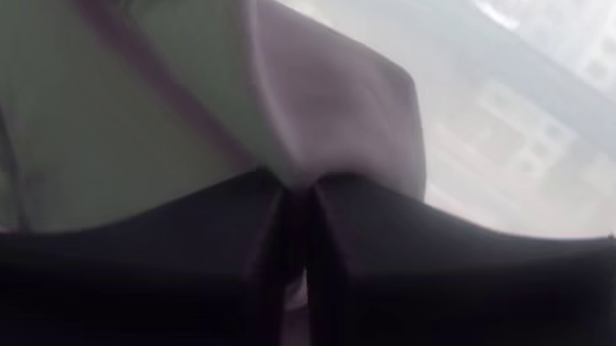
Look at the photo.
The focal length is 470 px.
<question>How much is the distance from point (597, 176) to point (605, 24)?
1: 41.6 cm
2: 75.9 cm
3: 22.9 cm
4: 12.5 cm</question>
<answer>3: 22.9 cm</answer>
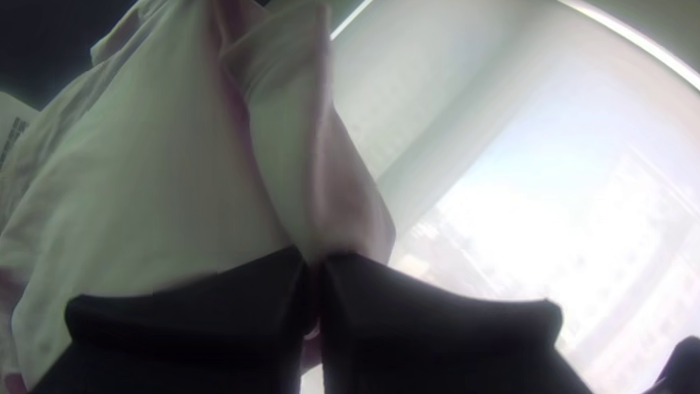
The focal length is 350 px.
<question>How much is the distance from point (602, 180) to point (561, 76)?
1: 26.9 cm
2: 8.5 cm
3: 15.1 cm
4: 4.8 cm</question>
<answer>1: 26.9 cm</answer>
